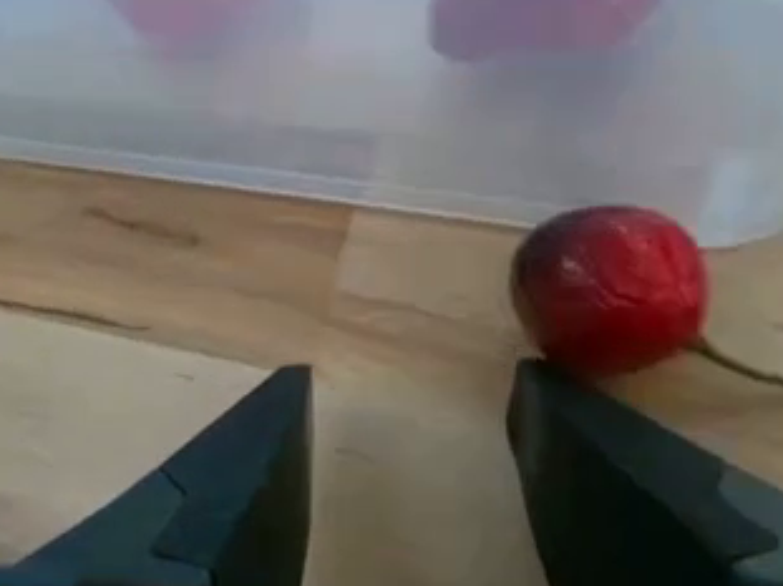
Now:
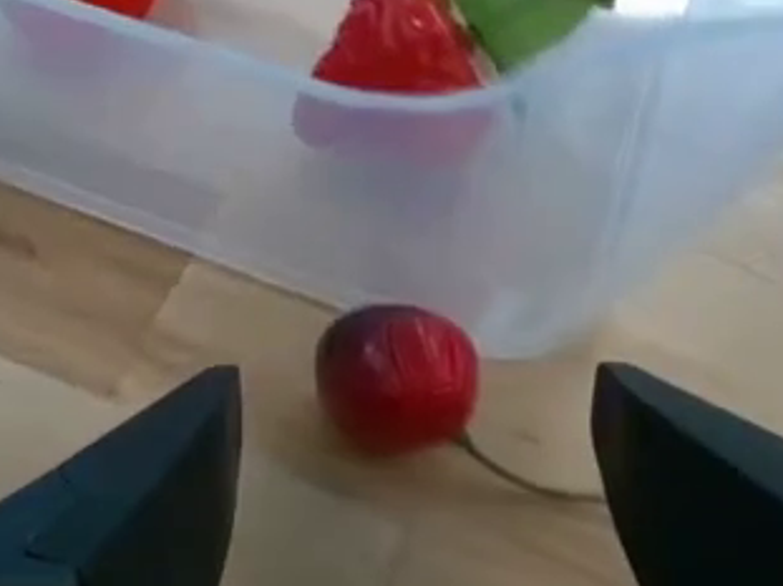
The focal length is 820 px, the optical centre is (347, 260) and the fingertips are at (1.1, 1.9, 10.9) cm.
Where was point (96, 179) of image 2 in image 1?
[244, 152]
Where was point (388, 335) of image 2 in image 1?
[588, 246]
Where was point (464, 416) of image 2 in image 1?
[695, 319]
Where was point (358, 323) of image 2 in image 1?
[550, 238]
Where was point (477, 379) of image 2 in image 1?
[704, 275]
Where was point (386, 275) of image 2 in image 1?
[578, 179]
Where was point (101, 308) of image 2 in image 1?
[279, 284]
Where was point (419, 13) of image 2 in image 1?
out of view
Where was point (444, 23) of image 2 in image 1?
out of view
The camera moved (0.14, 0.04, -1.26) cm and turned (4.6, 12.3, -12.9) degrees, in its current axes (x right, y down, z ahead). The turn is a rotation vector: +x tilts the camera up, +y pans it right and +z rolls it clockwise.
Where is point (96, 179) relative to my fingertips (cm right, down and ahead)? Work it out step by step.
Same point in image 1: (244, 152)
Lens distortion: small
Corrected for the turn = (244, 152) rotated by (-4.6, -12.3, 12.9) degrees = (81, 173)
Parallax in x = 81 - 96 = -15 px
Pixels from centre = 81 - 347 = -266 px
Depth = (focal length × move right - pixels from centre × move ahead) / parallax = (820 × 0.14 - (-266) × (-1.26)) / (-15) = (114.8 - 335.16) / (-15) = -220.36 / (-15) = 14.7 cm
Right of the camera = (x - centre x) × depth / focal length = (96 - 347) × 14.7 / 820 = -4.5 cm
Down from the camera = (y - centre y) × depth / focal length = (179 - 260) × 14.7 / 820 = -1.5 cm
From the fingertips = (right, down, depth) - fingertips = (-4.5, -1.5, 14.7) - (1.1, 1.9, 10.9) = (-5.6, -3.4, 3.8) cm
Would closing now pinch that exact spot? no
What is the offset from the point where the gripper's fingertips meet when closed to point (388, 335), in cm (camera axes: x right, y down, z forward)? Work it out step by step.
Same point in image 1: (588, 246)
Lens distortion: small
Corrected for the turn = (588, 246) rotated by (-4.6, -12.3, 12.9) degrees = (397, 344)
Parallax in x = 397 - 388 = 9 px, too small to triangulate
Depth by eye ≈ 12.3 cm
Right of the camera = (x - centre x) × depth / focal length = (388 - 347) × 12.3 / 820 = 0.6 cm
Down from the camera = (y - centre y) × depth / focal length = (335 - 260) × 12.3 / 820 = 1.1 cm
From the fingertips = (right, down, depth) - fingertips = (0.6, 1.1, 12.3) - (1.1, 1.9, 10.9) = (-0.5, -0.8, 1.4) cm
Would closing now pinch that exact spot? no
